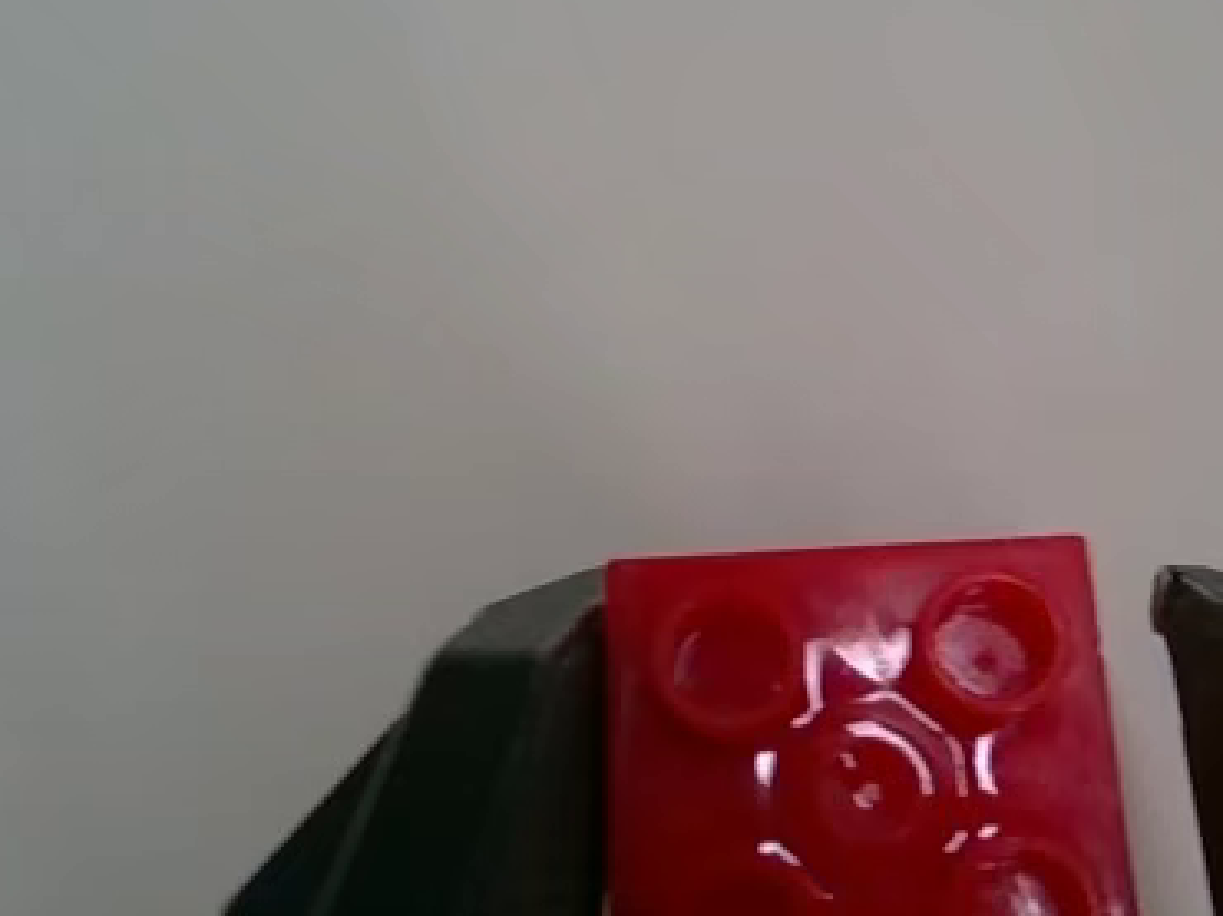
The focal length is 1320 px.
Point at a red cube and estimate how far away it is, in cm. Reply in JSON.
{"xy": [867, 831], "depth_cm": 8.2}
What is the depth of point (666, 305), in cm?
13.0
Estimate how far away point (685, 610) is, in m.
0.085
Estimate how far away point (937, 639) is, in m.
0.084
